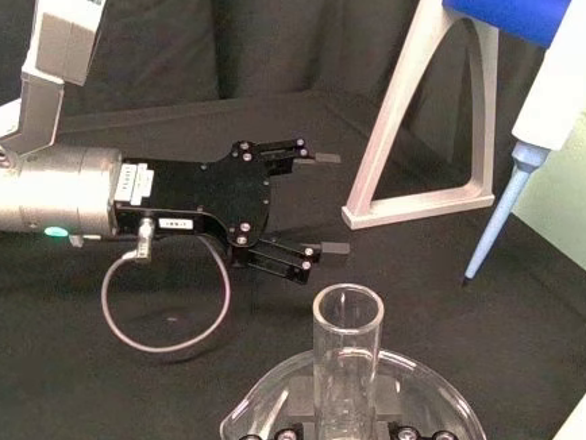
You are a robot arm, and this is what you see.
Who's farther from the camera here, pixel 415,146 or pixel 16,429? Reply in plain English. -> Checking pixel 415,146 against pixel 16,429, the farther from the camera turns out to be pixel 415,146.
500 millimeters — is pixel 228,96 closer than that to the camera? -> no
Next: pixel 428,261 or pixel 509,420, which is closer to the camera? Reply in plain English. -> When pixel 428,261 and pixel 509,420 are compared by distance to the camera, the closer is pixel 509,420.
